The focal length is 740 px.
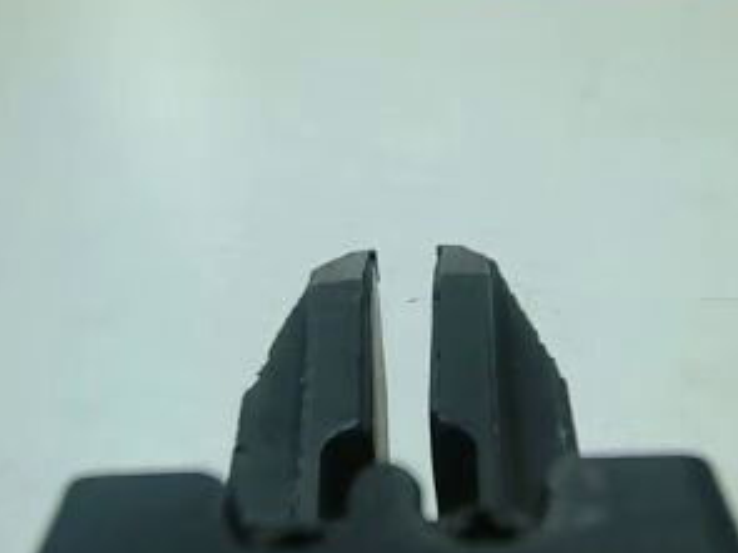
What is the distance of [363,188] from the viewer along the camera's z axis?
34.9 cm

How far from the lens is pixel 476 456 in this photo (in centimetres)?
7.6

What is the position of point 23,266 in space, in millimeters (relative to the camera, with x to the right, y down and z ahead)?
(-143, -4, 317)

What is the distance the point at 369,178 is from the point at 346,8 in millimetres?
255

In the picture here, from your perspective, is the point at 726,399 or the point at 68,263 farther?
the point at 68,263

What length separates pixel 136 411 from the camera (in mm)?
244

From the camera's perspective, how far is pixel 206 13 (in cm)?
57.5

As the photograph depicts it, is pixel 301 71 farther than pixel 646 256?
Yes

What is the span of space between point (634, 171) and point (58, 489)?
0.888 feet

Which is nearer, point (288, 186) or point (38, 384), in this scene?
point (38, 384)

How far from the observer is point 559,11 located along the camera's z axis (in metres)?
0.529

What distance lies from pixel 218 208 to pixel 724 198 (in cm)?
22.5

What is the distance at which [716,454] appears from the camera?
21.0 centimetres

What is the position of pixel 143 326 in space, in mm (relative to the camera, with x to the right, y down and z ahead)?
(-83, 19, 279)

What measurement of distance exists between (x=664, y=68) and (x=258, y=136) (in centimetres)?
24.0

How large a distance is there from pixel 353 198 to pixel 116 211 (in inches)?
4.30

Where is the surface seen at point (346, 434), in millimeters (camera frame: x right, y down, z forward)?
(-2, 17, 79)

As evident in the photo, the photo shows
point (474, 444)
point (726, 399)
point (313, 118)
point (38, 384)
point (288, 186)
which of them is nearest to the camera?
point (474, 444)

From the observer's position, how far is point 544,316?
265 mm

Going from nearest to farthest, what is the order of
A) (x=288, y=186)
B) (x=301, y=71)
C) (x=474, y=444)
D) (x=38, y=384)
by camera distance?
(x=474, y=444), (x=38, y=384), (x=288, y=186), (x=301, y=71)

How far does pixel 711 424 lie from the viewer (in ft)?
0.719

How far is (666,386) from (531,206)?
0.116m

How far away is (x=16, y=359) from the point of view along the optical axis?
269mm
